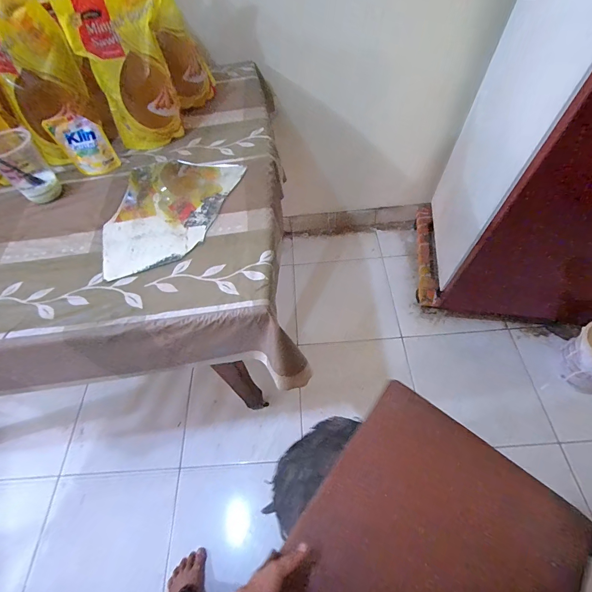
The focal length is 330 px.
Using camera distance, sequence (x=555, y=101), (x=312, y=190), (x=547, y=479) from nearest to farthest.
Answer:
(x=555, y=101) → (x=547, y=479) → (x=312, y=190)

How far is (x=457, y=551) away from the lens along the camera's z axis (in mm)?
536

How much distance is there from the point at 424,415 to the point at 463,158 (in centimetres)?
94.0

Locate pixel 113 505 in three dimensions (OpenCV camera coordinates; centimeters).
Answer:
(-58.4, 67.0, 107.9)

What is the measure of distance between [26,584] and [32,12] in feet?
4.745

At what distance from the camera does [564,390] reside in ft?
4.388

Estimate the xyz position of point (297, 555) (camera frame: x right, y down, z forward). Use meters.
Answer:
(0.003, 0.379, 0.488)

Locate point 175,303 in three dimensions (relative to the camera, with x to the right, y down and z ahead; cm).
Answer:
(-19.1, 1.2, 53.5)

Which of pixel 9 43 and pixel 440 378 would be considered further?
pixel 440 378

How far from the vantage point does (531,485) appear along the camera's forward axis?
55.6cm

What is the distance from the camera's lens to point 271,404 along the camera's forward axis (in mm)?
1213

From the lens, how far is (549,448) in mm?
1091

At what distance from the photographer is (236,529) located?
1.066 metres

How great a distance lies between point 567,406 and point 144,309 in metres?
1.604

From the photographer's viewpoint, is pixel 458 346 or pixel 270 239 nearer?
pixel 270 239

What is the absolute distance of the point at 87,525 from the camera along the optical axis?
3.464 ft

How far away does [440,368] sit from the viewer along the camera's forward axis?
1260 mm

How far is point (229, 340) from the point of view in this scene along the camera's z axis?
0.567m

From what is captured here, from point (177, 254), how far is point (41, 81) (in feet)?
1.653

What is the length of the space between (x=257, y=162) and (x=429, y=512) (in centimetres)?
72.6

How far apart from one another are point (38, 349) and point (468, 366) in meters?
1.286

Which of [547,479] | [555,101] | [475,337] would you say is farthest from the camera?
[475,337]

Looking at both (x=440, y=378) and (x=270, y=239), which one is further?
(x=440, y=378)
